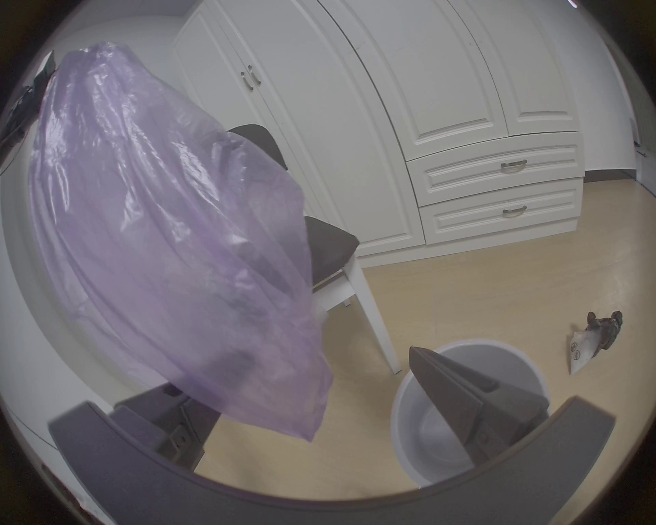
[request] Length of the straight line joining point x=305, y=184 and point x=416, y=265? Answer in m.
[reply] about 0.629 m
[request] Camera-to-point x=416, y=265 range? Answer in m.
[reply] about 0.779 m
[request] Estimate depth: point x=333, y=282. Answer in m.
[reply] about 0.276 m
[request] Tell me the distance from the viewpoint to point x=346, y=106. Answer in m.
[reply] about 0.494 m
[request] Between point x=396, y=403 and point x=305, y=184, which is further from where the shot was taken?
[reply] point x=305, y=184
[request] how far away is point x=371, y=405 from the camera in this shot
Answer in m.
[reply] about 0.399 m
